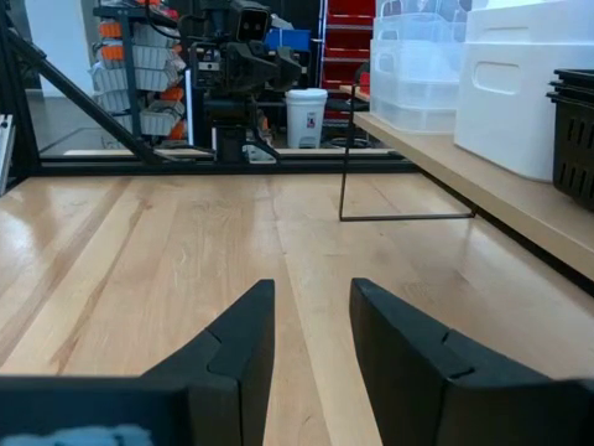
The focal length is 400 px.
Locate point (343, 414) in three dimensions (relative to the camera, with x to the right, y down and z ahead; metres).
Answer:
(0.031, 0.130, 0.273)

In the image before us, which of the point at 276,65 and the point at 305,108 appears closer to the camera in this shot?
the point at 276,65

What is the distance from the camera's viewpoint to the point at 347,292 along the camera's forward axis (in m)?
0.41

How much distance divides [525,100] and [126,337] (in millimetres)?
345

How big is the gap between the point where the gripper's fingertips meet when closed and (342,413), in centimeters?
20.0

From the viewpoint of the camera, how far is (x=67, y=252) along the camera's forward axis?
0.45 m

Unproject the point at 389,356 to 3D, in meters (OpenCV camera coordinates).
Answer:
(0.018, 0.026, 0.079)

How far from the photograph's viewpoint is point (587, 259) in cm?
18.6

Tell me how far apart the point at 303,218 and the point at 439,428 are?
0.51 metres

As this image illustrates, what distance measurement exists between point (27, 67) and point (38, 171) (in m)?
0.17

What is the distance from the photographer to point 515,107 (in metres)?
0.28

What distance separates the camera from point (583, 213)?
0.23m

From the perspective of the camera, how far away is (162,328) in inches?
13.40

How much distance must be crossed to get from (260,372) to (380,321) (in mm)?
26

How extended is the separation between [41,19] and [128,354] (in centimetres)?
461.1

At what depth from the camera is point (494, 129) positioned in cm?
29.8

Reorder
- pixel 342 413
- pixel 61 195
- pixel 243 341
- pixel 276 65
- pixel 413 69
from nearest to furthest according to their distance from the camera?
pixel 243 341
pixel 342 413
pixel 413 69
pixel 276 65
pixel 61 195

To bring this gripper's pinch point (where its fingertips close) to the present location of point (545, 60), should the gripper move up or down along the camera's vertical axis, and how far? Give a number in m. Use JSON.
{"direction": "up", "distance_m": 0.121}

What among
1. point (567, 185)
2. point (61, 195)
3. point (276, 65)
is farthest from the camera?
point (61, 195)

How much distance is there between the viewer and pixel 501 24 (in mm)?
289

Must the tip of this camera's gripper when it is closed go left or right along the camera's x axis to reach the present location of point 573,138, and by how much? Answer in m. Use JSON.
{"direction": "right", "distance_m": 0.148}

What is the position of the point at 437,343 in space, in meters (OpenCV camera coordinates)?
(0.024, 0.021, 0.070)

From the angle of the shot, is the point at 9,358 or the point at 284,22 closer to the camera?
the point at 9,358

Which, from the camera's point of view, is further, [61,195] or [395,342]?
[61,195]

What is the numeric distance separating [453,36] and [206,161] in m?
0.50

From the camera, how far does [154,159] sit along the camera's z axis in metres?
0.72

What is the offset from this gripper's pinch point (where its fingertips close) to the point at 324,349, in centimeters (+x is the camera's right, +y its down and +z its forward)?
(1.9, 8.5, 22.1)
